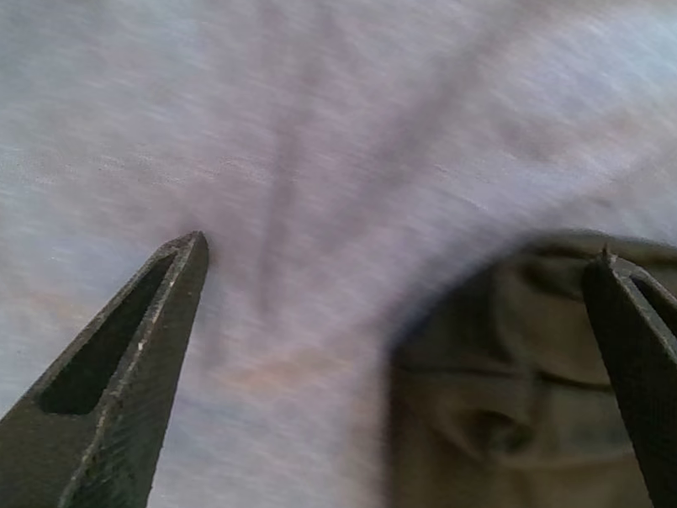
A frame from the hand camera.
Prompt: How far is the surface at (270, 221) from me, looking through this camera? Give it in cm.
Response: 12.0cm

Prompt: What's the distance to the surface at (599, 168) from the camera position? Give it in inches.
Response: 5.4in

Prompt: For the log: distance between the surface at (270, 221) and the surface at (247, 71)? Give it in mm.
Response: 31mm

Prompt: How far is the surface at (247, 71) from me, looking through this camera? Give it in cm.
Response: 11.6cm

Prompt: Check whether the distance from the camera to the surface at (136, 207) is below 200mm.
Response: Yes

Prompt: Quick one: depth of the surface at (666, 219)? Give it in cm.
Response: 14.1cm

